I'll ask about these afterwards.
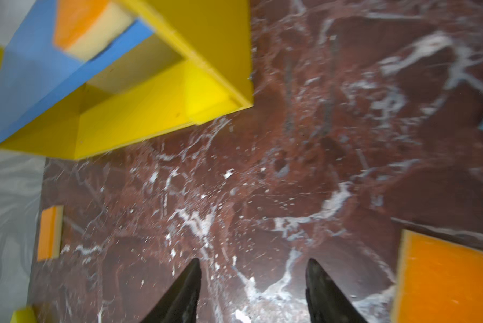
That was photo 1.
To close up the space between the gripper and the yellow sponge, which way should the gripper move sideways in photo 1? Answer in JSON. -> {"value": "left"}
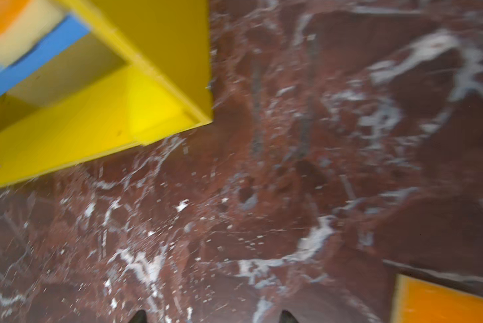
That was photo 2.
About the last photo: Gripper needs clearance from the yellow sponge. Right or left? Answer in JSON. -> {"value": "right"}
